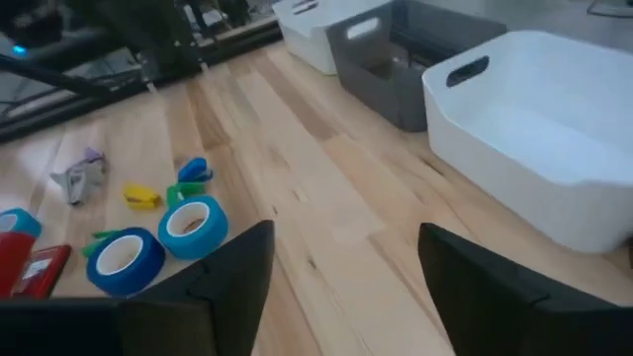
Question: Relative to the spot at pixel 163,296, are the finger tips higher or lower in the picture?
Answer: Higher

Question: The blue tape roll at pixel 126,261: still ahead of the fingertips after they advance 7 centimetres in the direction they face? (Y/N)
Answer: Y

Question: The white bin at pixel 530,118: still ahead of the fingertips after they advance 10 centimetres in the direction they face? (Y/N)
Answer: Y

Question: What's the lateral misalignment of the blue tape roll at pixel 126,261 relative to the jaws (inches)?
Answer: Left by 7.3 inches

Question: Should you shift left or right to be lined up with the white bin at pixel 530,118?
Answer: Right

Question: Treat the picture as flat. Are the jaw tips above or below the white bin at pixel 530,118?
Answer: Below

